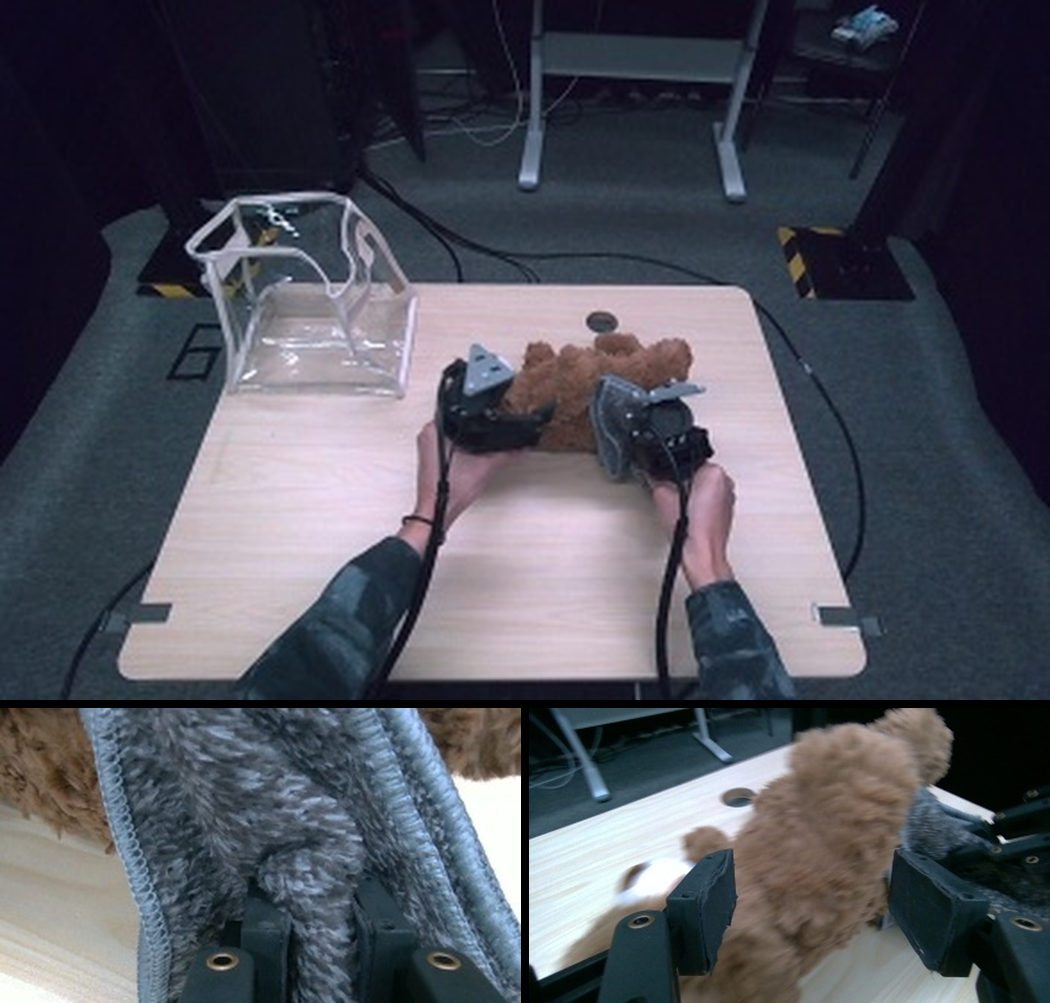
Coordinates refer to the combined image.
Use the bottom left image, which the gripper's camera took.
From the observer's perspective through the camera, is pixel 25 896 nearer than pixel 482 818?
Yes

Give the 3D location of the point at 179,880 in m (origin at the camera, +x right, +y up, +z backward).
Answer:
(-0.019, -0.006, -0.093)

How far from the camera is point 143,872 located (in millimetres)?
90

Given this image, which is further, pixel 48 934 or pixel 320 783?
pixel 48 934

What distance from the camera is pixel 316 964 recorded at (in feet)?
0.254

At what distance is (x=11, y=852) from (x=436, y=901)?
7.27 inches

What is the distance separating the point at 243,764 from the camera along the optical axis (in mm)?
81

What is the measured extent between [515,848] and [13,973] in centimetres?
24.3

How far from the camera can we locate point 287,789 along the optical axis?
3.29 inches

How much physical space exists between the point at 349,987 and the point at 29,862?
0.544ft

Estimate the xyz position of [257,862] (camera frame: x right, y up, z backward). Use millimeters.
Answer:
(0, -2, -89)

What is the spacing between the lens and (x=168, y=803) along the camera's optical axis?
0.089 metres

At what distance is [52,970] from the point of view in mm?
163

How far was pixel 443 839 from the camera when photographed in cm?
8.8

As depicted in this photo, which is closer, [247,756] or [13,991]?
[247,756]

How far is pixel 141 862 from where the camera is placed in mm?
90
